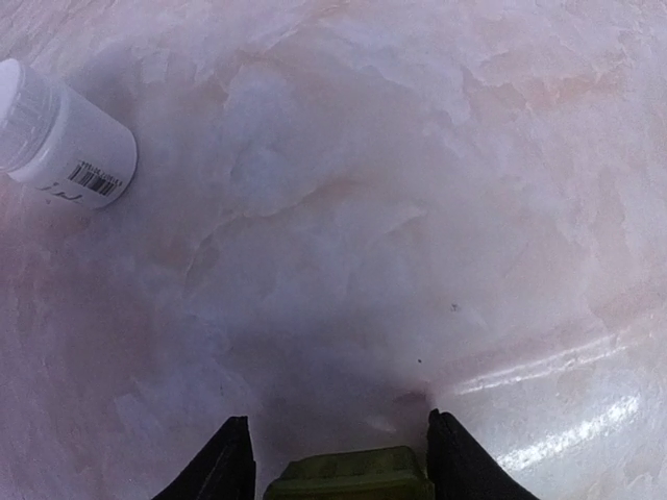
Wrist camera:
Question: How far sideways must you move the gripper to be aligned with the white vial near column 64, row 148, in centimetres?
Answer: 7.7 cm left.

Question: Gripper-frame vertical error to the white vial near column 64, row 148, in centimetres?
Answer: 7.7 cm up.

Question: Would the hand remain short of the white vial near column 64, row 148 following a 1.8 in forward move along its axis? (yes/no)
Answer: No.

